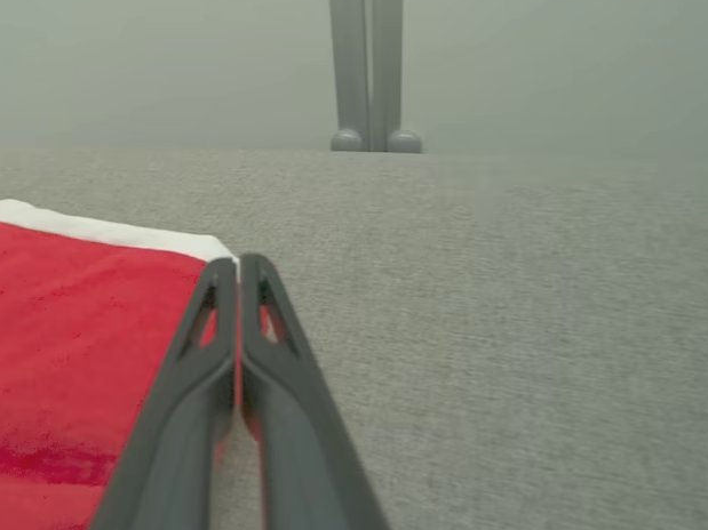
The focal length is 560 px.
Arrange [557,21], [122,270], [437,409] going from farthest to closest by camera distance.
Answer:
[557,21] > [437,409] > [122,270]

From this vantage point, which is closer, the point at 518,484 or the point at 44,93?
the point at 518,484

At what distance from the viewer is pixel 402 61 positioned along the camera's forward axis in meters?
0.640

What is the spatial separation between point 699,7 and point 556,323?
1.511 feet

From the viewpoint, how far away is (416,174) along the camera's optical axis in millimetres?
372

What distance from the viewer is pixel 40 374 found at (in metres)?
0.172

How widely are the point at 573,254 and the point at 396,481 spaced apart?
151mm

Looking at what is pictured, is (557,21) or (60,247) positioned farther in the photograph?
(557,21)

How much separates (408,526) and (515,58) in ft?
1.775

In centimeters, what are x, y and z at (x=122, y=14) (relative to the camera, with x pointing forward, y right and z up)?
(64.6, -28.4, 31.7)

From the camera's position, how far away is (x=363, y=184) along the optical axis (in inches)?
14.27

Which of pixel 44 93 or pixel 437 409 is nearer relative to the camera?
pixel 437 409

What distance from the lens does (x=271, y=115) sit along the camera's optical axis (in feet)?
2.330

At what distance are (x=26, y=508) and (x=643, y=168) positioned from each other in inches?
14.28

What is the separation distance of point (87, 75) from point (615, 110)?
2.097ft

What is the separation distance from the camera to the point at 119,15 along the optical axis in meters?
0.646

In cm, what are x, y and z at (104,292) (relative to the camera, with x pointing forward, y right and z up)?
(19.2, -8.9, -1.1)

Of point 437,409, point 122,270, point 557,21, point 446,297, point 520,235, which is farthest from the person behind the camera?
point 557,21

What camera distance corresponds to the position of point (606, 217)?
1.059ft

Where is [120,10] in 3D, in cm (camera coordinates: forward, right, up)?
(64.2, -28.6, 32.0)

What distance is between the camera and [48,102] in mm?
749

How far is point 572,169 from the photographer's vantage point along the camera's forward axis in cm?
37.1

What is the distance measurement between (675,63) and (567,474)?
1.733ft
